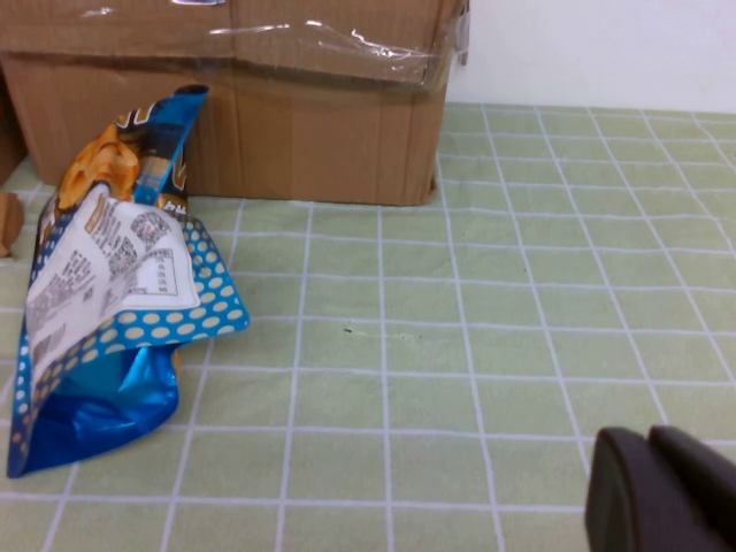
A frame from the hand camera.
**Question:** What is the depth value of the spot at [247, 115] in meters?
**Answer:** 0.462

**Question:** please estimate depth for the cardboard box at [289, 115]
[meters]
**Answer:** 0.462

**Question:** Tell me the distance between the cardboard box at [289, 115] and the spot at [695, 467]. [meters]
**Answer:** 0.401

